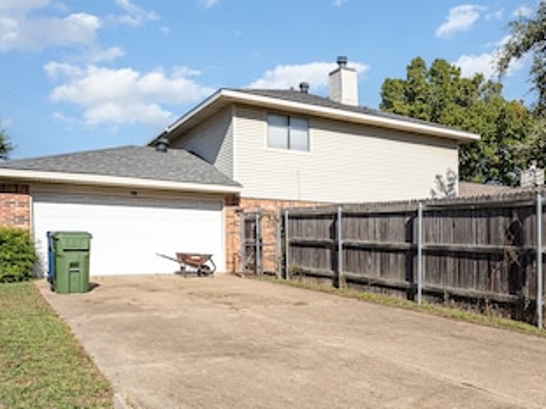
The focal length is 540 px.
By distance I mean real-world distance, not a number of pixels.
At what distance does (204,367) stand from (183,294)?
21.6 ft

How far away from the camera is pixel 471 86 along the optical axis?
3432cm

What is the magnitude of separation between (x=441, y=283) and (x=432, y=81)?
27592 millimetres

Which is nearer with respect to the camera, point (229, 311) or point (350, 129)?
point (229, 311)

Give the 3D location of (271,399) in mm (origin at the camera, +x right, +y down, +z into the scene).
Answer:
(-12, 1642, 4424)

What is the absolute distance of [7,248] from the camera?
1425cm

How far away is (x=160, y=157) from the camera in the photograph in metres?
19.3

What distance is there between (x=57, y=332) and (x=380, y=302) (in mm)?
5766

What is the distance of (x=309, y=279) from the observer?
547 inches

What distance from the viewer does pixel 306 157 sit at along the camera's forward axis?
747 inches

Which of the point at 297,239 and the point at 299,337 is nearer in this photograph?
the point at 299,337

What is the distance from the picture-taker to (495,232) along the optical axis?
8.46 metres

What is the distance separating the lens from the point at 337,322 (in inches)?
324

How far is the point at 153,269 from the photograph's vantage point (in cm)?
1712

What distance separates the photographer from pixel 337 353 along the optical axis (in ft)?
19.9

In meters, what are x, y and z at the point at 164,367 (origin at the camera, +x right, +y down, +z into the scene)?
(-1.09, 1.67, 5.49)

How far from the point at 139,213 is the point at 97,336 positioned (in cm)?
1018

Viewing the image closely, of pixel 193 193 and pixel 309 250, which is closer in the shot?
pixel 309 250

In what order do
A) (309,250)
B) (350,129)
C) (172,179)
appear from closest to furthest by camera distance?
(309,250), (172,179), (350,129)

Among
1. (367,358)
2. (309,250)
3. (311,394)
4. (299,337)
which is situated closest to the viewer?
(311,394)

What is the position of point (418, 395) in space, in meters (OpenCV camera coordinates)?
(1.25, 1.65, 4.40)

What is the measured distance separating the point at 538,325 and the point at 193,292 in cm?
744

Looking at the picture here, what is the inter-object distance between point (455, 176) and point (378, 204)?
12.4 metres
